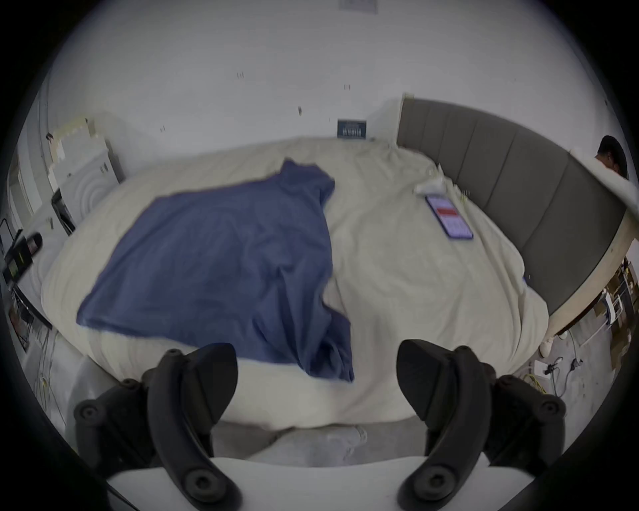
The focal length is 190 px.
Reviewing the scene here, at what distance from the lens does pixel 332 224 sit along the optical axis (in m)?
0.383

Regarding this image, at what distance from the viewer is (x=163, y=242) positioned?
13.84 inches

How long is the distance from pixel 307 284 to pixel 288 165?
16.79 inches

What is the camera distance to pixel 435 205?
1.401ft

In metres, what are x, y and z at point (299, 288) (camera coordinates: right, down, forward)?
(-0.026, 0.043, 0.244)

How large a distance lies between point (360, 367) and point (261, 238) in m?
0.272

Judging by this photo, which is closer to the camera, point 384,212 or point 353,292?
point 353,292

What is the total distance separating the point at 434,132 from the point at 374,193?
0.455 meters

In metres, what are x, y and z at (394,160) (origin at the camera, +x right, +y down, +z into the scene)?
(0.290, -0.373, 0.641)

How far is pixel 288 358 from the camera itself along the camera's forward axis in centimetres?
20.0

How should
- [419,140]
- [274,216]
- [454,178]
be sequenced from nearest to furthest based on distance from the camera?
[274,216], [454,178], [419,140]

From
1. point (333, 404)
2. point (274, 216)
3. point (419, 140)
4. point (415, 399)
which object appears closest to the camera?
point (415, 399)

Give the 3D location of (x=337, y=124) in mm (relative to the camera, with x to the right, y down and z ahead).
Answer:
(109, -786, 958)

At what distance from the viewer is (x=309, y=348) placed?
7.29 inches

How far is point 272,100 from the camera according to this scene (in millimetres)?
830

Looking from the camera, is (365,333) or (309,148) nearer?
(365,333)

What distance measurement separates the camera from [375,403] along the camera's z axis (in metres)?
0.179

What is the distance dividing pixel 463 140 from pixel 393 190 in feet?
1.034

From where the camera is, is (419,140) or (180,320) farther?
(419,140)

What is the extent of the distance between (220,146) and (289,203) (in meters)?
1.018

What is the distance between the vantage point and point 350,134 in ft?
3.285

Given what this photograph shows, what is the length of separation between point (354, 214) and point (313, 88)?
94.5 cm

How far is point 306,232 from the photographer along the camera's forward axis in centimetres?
34.6
